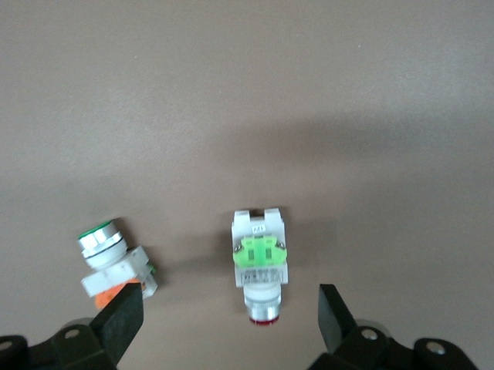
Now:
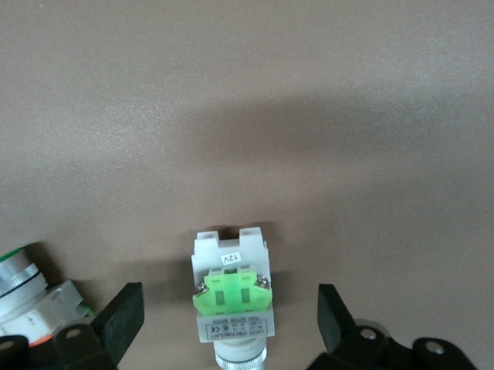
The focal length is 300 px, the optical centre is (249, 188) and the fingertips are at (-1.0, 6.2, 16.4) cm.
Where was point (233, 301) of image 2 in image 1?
[259, 257]
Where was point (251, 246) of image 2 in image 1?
[272, 220]
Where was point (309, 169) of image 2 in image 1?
[314, 169]
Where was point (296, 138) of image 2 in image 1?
[304, 147]
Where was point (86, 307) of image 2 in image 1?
[151, 266]
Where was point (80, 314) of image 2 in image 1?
[148, 270]
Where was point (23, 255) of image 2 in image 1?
[112, 225]
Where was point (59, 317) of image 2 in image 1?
[138, 268]
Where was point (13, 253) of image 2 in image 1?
[106, 224]
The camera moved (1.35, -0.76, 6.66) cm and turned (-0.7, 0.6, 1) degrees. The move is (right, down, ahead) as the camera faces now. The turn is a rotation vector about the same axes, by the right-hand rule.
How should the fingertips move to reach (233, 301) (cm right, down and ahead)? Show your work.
Same point in image 1: (259, 257)
Lens distortion: small
Corrected for the turn = (259, 257) rotated by (0.7, -0.6, -1) degrees = (257, 253)
Disparity in y = 253 - 301 = -48 px
Pixels from centre = 253 - 188 = 65 px
Depth = (focal length * move down - pixels from centre * move ahead) / disparity = (300 * (-0.76) - 65 * 6.66) / (-48) = (-228 - 432.9) / (-48) = -660.9 / (-48) = 13.8 cm
Right of the camera = (x - centre x) * depth / focal length = (233 - 249) * 13.8 / 300 = -0.7 cm
Down from the camera = (y - centre y) * depth / focal length = (301 - 188) * 13.8 / 300 = 5.2 cm
From the fingertips = (right, down, depth) - fingertips = (-0.7, 5.2, 13.8) - (-1.0, 6.2, 16.4) = (0.3, -1.0, -2.6) cm
If I closed now, would that point be between the fingertips? maybe
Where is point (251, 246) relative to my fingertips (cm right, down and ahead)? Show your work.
Same point in image 1: (272, 220)
Lens distortion: small
Corrected for the turn = (272, 220) rotated by (0.7, -0.6, -1) degrees = (269, 216)
Disparity in y = 216 - 246 = -30 px
Pixels from centre = 216 - 188 = 28 px
Depth = (focal length * move down - pixels from centre * move ahead) / disparity = (300 * (-0.76) - 28 * 6.66) / (-30) = (-228 - 186.48) / (-30) = -414.48 / (-30) = 13.8 cm
Right of the camera = (x - centre x) * depth / focal length = (251 - 249) * 13.8 / 300 = 0.1 cm
Down from the camera = (y - centre y) * depth / focal length = (246 - 188) * 13.8 / 300 = 2.7 cm
From the fingertips = (right, down, depth) - fingertips = (0.1, 2.7, 13.8) - (-1.0, 6.2, 16.4) = (1.1, -3.5, -2.6) cm
If I closed now, would that point be between the fingertips? no
